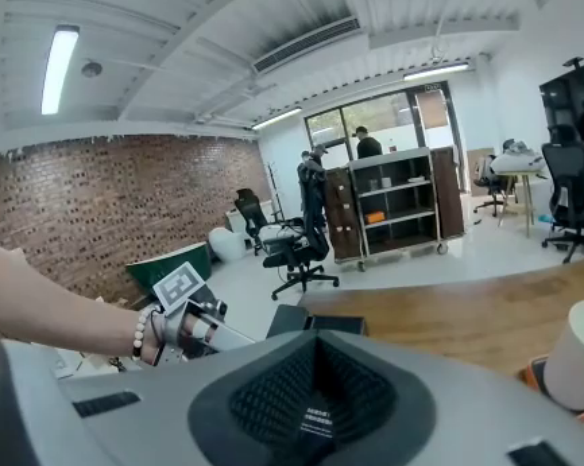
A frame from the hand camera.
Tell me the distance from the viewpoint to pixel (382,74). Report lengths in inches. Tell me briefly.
Looking through the camera, pixel (382,74) is about 119.6 inches away.
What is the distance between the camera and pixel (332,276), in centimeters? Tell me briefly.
Along the camera's viewing axis, pixel (332,276) is 174.0 centimeters out.
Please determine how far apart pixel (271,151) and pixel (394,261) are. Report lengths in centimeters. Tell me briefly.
As the crow flies, pixel (271,151) to pixel (394,261) is 388.9 centimeters.
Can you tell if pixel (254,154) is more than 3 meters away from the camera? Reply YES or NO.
YES
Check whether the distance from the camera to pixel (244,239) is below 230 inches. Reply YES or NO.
YES
